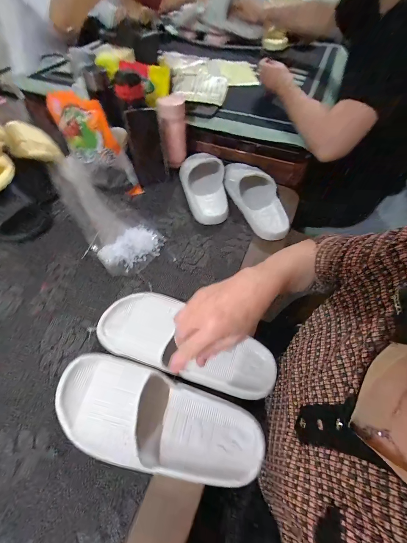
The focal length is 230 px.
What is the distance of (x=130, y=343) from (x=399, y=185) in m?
0.834

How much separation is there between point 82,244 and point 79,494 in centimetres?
38.9

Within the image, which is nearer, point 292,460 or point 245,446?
point 292,460

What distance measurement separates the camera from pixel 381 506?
16.7cm

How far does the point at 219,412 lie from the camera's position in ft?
1.045

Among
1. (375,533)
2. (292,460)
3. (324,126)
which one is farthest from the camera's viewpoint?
(324,126)

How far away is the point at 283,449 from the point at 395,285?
0.751ft

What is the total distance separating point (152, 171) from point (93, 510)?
0.630 m

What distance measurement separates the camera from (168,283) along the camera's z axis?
455 mm

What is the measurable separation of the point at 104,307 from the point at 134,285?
66 millimetres

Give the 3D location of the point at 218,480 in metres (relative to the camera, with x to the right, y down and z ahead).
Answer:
(0.018, 0.251, 0.279)

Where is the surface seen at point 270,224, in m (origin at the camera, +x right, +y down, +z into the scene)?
(0.153, -0.108, 0.526)

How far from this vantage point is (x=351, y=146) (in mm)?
538

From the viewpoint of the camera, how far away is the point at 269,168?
0.639 metres

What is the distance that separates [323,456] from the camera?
0.745 feet

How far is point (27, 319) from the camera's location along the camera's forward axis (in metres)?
0.404

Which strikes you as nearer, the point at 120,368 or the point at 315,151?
the point at 120,368

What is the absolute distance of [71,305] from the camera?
42.0 centimetres

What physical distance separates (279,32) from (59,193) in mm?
1033

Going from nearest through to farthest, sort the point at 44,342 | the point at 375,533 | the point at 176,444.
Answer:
the point at 375,533
the point at 176,444
the point at 44,342

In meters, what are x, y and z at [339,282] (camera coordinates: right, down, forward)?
(0.190, 0.015, 0.324)

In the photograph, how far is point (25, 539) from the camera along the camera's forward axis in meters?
0.261
